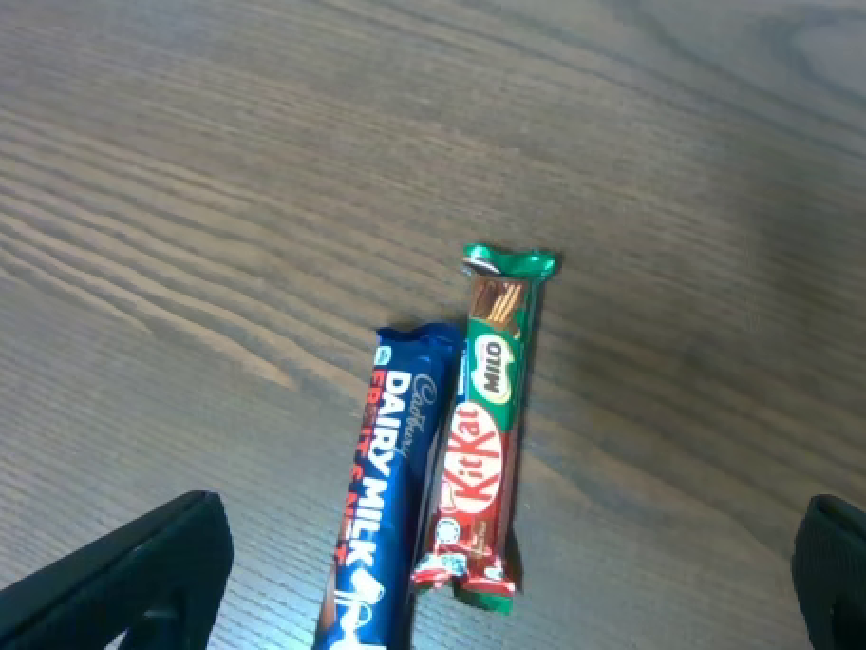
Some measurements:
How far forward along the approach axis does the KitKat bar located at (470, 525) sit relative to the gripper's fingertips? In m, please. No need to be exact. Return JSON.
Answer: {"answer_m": 0.10}
